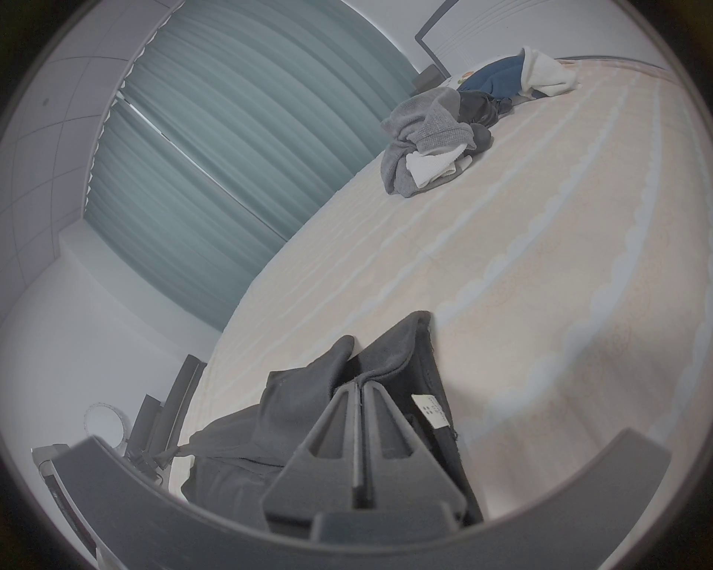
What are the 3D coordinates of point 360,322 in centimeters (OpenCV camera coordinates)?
(0.5, 4.1, 20.9)

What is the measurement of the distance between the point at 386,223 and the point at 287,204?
1.368 meters

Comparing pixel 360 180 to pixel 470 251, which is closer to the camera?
pixel 470 251

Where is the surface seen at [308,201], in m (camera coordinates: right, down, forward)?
(-0.378, -0.662, 1.427)

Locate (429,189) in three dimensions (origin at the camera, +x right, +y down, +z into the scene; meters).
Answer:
(0.118, -0.155, 0.280)

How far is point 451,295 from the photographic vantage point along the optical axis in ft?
0.481

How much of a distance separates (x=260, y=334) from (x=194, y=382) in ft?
6.753

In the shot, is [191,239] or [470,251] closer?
[470,251]

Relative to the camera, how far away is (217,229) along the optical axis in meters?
1.433

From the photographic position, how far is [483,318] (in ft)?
0.383

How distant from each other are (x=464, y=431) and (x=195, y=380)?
2.496m

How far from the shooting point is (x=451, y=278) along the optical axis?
15.7 centimetres

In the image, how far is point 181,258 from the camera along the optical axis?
4.925ft

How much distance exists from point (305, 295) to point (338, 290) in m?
0.112

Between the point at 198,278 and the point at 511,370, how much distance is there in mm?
2339

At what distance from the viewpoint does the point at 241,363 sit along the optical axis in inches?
16.87

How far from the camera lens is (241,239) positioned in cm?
151.9

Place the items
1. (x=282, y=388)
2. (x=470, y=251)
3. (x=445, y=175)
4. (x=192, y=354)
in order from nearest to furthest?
(x=470, y=251), (x=282, y=388), (x=445, y=175), (x=192, y=354)

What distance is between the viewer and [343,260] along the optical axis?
347mm

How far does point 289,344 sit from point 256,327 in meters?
0.273

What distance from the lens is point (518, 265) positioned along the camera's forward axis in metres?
0.115

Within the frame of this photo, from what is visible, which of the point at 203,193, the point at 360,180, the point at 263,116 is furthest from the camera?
the point at 203,193

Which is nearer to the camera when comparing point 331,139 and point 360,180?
point 360,180
